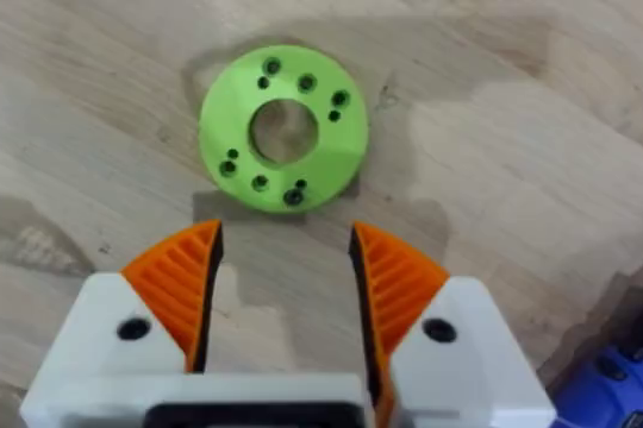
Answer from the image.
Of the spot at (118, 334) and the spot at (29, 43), the spot at (29, 43) is lower.
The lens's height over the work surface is 24 cm.
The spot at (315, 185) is 2 cm above the work surface.
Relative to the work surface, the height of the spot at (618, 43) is 0 cm.
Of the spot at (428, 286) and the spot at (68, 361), the spot at (428, 286) is lower.
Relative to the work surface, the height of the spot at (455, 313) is 16 cm.
